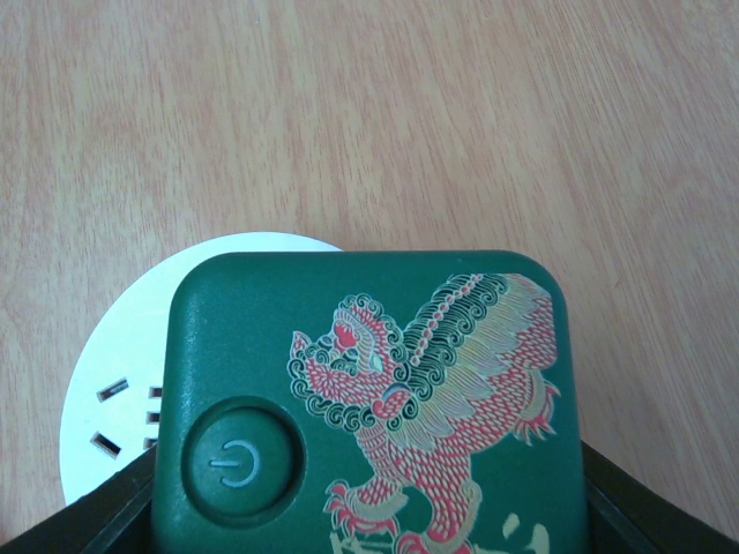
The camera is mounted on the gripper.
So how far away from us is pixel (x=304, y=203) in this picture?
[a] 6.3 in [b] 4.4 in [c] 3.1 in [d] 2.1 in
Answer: a
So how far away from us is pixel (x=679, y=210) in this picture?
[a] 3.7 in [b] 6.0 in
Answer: b
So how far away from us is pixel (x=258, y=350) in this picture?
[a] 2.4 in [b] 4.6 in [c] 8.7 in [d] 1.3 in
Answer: a
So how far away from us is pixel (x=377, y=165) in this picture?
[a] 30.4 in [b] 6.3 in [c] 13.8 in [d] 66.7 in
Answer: b
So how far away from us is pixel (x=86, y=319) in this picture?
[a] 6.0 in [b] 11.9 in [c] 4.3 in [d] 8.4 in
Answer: a
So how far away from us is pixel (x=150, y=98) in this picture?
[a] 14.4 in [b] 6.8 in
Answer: b
